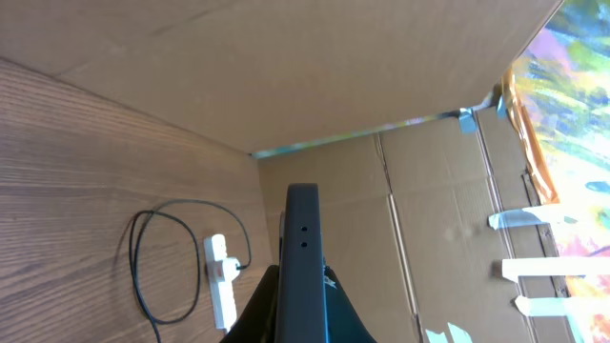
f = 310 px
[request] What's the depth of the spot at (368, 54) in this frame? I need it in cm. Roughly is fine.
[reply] 55
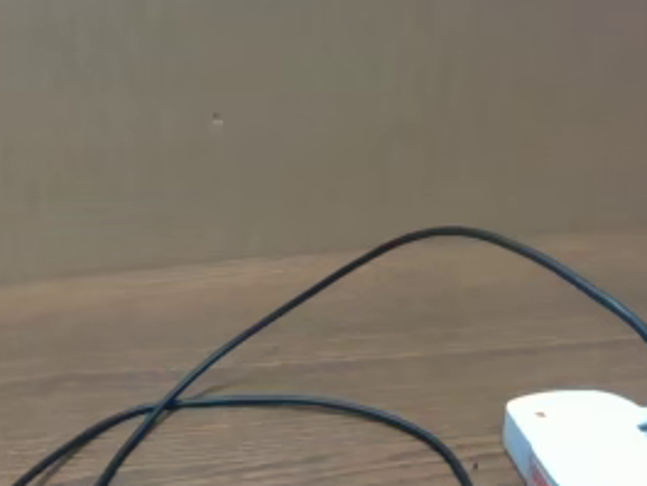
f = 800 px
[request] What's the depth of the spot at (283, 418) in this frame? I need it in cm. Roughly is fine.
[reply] 44
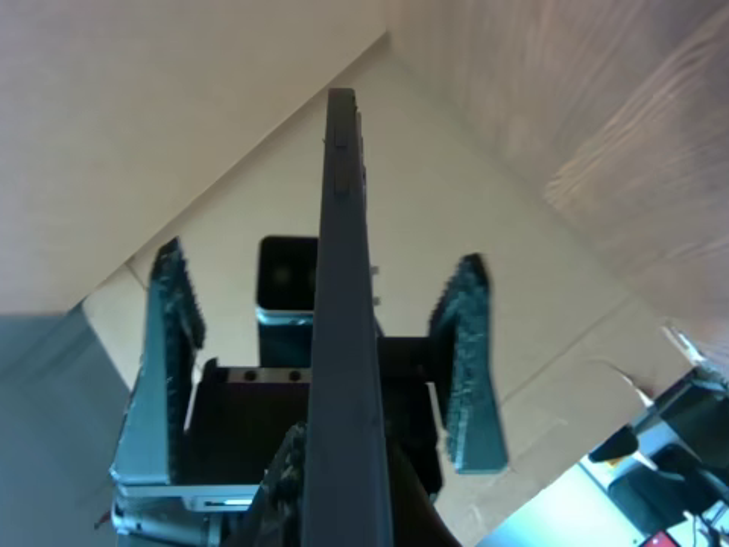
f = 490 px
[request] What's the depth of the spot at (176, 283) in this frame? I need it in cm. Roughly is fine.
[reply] 15
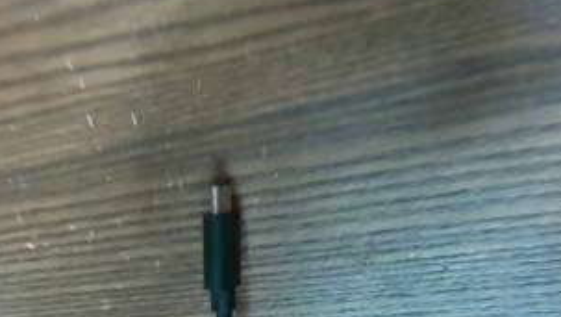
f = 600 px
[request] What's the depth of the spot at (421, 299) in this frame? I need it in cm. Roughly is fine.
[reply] 16
